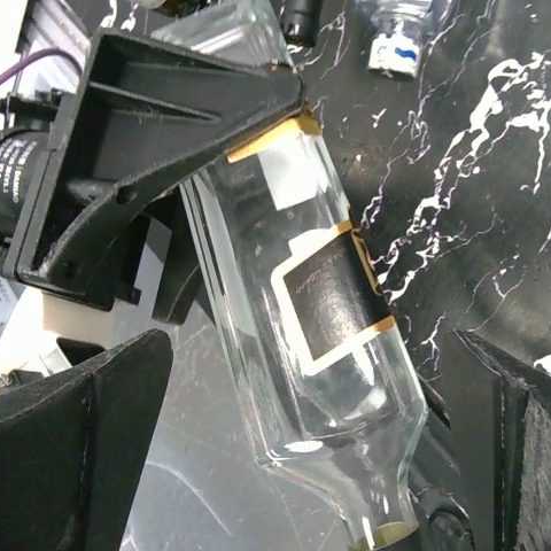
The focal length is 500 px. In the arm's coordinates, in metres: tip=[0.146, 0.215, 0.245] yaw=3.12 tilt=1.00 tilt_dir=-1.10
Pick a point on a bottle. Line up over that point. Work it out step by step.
Bottle: at (330, 393)
Spot straight below the gripper: (374, 325)
Gap right in the picture ~ -0.014 m
Gap up in the picture ~ -0.025 m
Picture right, in the arm's axes = (cos(yaw), sin(yaw)) = (cos(3.12), sin(3.12)) = (-1.000, 0.022)
Picture up, in the arm's axes = (-sin(yaw), cos(yaw)) = (-0.022, -1.000)
Move = gap right * picture right + gap up * picture up = -0.014 * (-1.000, 0.022) + (-0.025) * (-0.022, -1.000) = (0.015, 0.025) m
New position = tip + move = (0.146, 0.215) + (0.015, 0.025) = (0.161, 0.240) m
Distance to move = sqrt(0.015**2 + 0.025**2) = 0.029 m
Lined up to begin with (within 0.02 m)? 0.029 >= 0.02, so no
